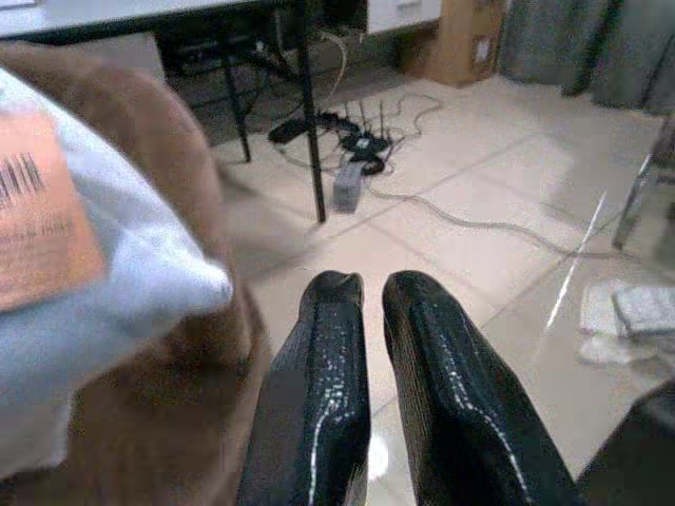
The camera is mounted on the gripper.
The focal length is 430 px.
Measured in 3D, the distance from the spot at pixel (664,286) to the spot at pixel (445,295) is 50.7 in.
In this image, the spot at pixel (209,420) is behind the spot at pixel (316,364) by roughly 18.0 in.
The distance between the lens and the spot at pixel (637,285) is 42.5 in.
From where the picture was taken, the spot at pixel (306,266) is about 49.2 in away.
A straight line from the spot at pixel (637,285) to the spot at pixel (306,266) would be 34.1 in long.
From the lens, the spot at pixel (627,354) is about 36.2 in away.
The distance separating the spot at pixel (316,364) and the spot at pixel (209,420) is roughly 20.3 in.
